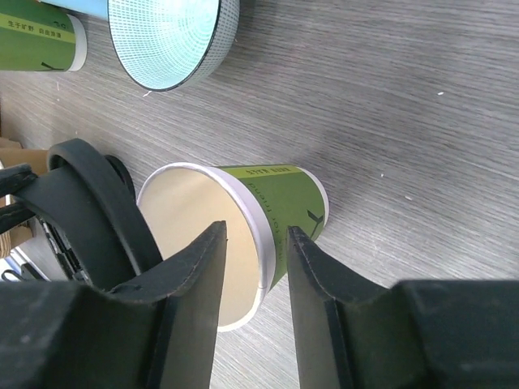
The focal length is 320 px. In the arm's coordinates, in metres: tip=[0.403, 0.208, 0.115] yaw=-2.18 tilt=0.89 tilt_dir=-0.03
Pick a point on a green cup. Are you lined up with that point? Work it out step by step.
Green cup: at (42, 40)
Going straight down, the gripper lands at: (308, 210)
Error right in the picture ≈ -0.292 m
Error up in the picture ≈ 0.142 m
Picture right, in the arm's axes = (cos(yaw), sin(yaw)) = (cos(-2.18), sin(-2.18)) = (-0.572, -0.820)
Picture up, in the arm's axes = (-sin(yaw), cos(yaw)) = (0.820, -0.572)
Move = error right · picture right + error up · picture up = -0.292 · (-0.572, -0.820) + 0.142 · (0.820, -0.572) = (0.283, 0.158) m
Target = tip + move = (0.403, 0.208) + (0.283, 0.158) = (0.686, 0.366) m
Length of the move = √(0.283² + 0.158²) = 0.324 m
Lined up (within 0.02 m)? 0.324 ≥ 0.02, so no
